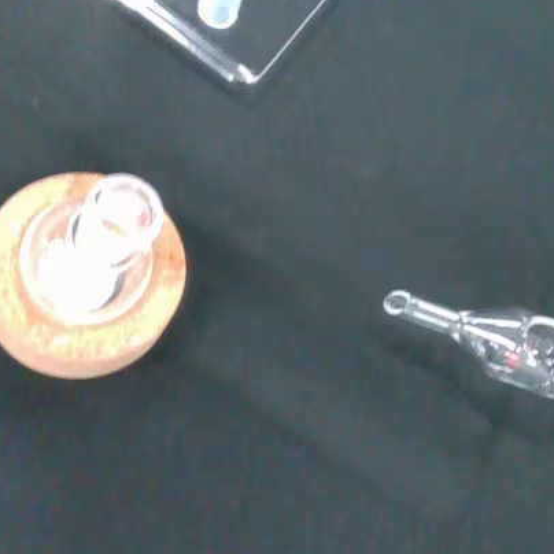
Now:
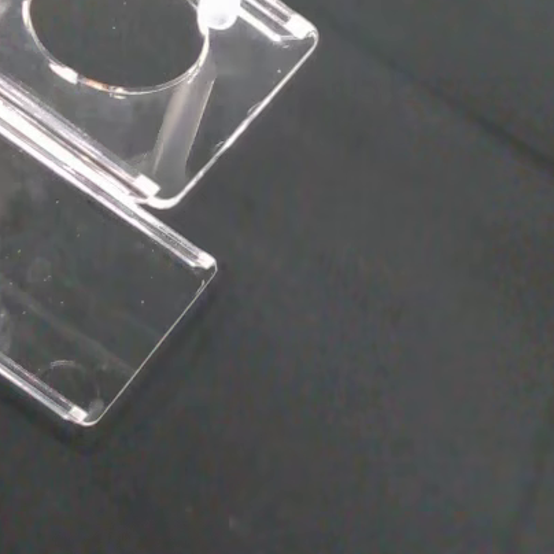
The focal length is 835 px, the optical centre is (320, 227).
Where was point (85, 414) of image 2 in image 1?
[245, 75]
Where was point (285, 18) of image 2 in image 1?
out of view
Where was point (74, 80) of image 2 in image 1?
out of view
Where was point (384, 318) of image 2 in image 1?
[476, 32]
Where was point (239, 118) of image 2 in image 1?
out of view
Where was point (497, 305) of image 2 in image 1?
out of view
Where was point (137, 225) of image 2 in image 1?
out of view
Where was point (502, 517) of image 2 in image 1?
out of view
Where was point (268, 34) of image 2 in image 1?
out of view
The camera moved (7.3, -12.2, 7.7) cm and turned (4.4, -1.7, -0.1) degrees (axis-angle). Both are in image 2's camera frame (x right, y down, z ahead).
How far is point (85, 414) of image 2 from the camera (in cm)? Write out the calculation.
Same point in image 1: (245, 75)
Lens distortion: small
Corrected for the turn = (245, 75) rotated by (-4.4, 1.7, 0.1) degrees = (271, 141)
Disparity in y = 141 - 414 = -273 px
Pixels from centre = 141 - 227 = -86 px
Depth = (focal length * move down - pixels from centre * move ahead) / disparity = (835 * (-12.2) - (-86) * 7.7) / (-273) = (-10187 - (-662.2)) / (-273) = -9524.8 / (-273) = 34.9 cm
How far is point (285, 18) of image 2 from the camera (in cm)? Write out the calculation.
Same point in image 1: out of view, so can't triangulate
Depth ~ 24.2 cm
